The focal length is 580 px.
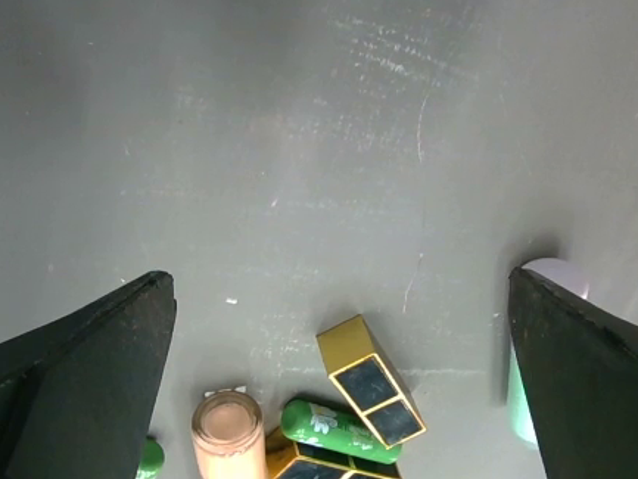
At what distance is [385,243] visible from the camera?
23.6 centimetres

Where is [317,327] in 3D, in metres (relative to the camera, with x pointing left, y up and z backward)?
(0.001, -0.039, -0.257)

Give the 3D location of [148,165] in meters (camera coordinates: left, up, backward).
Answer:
(0.056, 0.024, -0.190)

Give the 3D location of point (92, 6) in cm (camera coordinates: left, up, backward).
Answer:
(6.3, 6.4, -15.6)

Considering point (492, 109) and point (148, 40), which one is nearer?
point (148, 40)

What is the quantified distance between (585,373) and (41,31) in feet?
0.518

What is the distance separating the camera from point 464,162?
219mm

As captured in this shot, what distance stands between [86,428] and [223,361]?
15.4 cm

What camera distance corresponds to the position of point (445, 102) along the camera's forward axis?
0.201m

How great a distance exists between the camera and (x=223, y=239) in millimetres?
216

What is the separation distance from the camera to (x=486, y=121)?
0.688ft

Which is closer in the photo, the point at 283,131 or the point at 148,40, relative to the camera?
the point at 148,40

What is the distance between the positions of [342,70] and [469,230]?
95 mm

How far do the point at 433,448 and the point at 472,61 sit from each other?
242mm

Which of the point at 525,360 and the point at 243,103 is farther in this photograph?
the point at 243,103

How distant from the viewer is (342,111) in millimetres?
194

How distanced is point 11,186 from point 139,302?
0.087 m

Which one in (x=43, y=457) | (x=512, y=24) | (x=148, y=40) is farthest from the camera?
(x=512, y=24)

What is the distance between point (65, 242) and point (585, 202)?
0.211m

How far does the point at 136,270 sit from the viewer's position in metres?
0.215

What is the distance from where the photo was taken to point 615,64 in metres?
0.207

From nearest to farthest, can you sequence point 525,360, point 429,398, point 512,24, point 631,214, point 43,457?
point 43,457 < point 525,360 < point 512,24 < point 631,214 < point 429,398

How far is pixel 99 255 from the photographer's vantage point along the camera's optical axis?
0.681 feet
